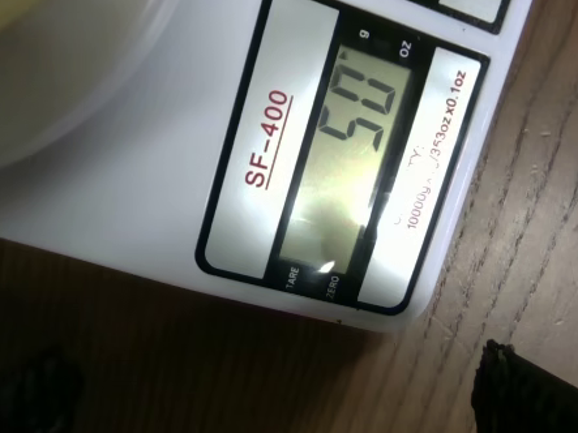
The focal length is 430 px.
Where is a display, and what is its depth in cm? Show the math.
Position in the image: (367, 84)
Endpoints: (315, 267), (375, 57)
Span in pixels = √((375 − 315)² + (267 − 57)²) = 218 px
True span ≈ 5.2 cm
Depth = focal length × true span ÷ span in pixels = 430 × 5.2 ÷ 218 = 10.3 cm
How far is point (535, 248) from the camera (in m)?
0.125
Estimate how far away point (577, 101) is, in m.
0.119
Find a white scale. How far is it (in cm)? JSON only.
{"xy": [260, 179], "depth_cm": 9.9}
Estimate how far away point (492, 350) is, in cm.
12.5
